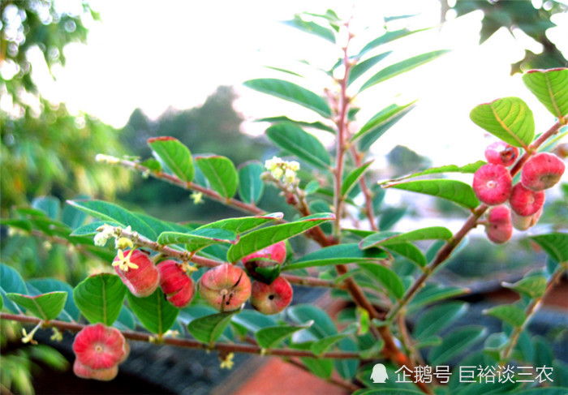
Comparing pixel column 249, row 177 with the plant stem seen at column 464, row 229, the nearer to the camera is the plant stem seen at column 464, row 229.
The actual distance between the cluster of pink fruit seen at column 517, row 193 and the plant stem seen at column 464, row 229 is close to 0.8 in.
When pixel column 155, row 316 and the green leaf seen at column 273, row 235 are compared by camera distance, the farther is pixel column 155, row 316.
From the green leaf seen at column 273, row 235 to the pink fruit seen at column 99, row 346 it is 2.4 in.
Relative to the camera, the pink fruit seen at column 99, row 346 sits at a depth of 6.2 in.
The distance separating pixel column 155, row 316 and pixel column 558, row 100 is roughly 5.0 in.
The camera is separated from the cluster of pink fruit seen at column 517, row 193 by 6.1 in.
